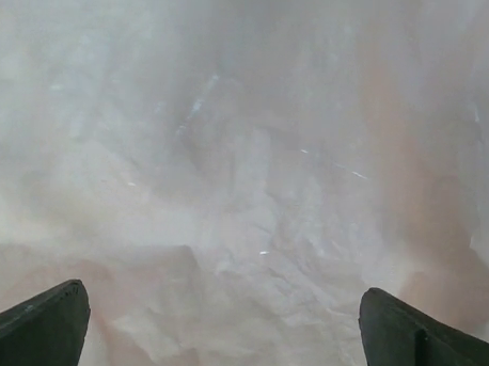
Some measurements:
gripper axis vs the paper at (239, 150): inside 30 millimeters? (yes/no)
Yes.

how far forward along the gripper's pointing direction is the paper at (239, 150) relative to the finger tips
2.0 inches.

